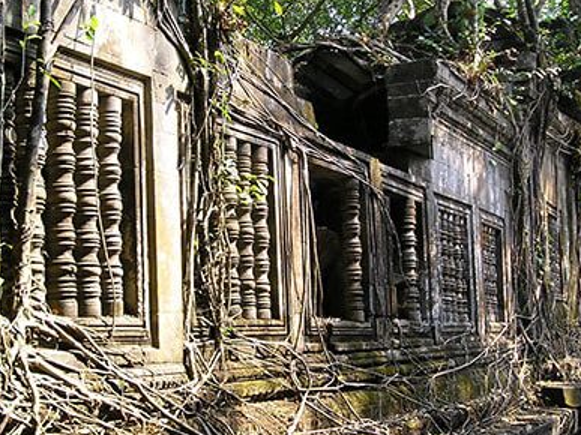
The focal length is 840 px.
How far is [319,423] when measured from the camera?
5.05 meters

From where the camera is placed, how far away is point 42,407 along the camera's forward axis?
3319mm

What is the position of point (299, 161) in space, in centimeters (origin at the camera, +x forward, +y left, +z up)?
(554, -6, 37)

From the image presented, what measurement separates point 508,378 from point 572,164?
521 centimetres

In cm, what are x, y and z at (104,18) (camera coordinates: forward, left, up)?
(402, 89, 95)

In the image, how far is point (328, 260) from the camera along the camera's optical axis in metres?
6.38

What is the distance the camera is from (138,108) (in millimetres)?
4225

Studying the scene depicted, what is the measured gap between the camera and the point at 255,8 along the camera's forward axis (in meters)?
10.8

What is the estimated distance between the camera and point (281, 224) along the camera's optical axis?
525cm

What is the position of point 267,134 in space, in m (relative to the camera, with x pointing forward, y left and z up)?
(5.23, 0.14, 0.52)

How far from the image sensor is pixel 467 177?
816cm

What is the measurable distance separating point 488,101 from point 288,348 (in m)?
4.53

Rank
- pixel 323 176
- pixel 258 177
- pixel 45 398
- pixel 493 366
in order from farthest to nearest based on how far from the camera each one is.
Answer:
pixel 493 366, pixel 323 176, pixel 258 177, pixel 45 398

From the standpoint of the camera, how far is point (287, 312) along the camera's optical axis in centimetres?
518

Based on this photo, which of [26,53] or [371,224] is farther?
[371,224]

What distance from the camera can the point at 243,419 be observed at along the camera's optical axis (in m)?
4.37

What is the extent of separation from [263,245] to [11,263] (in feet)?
6.41

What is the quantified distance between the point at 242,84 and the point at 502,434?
332 centimetres

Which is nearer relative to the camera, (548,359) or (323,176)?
(323,176)

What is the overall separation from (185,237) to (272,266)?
3.13 ft

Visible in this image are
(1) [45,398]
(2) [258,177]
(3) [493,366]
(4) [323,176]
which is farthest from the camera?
(3) [493,366]

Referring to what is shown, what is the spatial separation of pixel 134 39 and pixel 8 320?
1601mm

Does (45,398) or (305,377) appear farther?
(305,377)
